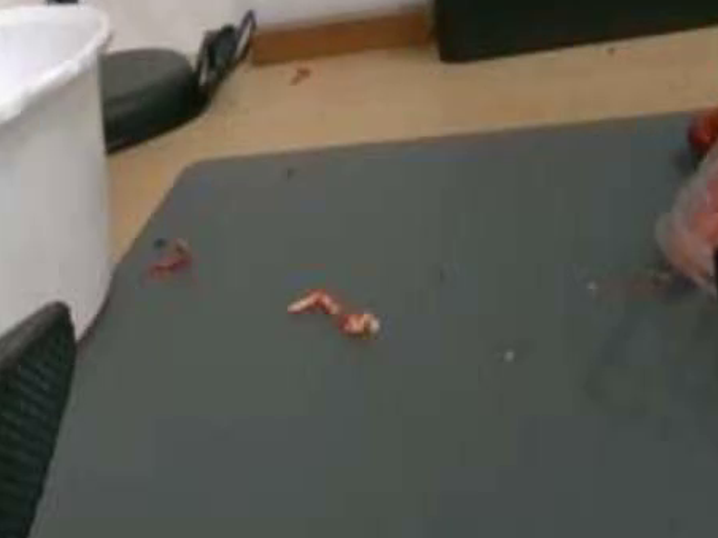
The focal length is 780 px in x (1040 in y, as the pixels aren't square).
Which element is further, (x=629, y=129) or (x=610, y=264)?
(x=629, y=129)

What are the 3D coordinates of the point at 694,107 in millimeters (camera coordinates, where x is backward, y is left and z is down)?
(-455, -193, -70)

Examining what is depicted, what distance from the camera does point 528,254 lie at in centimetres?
33.6

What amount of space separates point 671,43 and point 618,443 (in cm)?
37.5

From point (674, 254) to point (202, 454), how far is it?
17.7 centimetres

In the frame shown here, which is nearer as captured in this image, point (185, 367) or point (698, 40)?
point (185, 367)

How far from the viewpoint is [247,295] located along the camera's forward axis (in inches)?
13.45

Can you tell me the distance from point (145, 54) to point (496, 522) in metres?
0.480

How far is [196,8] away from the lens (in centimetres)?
69.9

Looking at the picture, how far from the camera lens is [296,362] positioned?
0.296 meters

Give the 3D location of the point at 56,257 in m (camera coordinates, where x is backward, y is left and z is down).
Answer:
(-0.297, 0.118, -0.003)

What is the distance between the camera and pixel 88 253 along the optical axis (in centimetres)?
32.1

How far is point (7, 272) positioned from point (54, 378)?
0.185m

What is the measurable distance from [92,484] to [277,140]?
0.276 m

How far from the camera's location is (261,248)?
377 millimetres

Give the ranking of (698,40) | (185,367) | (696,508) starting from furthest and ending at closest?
(698,40), (185,367), (696,508)

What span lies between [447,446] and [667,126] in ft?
0.818

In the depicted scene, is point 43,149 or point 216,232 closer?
point 43,149

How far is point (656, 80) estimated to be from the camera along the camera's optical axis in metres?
0.497

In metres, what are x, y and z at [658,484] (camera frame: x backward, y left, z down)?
(-0.224, -0.084, 0.046)

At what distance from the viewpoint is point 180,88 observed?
55.5cm

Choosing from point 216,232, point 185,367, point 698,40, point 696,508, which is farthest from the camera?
point 698,40

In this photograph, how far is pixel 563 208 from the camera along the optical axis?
36.4 cm
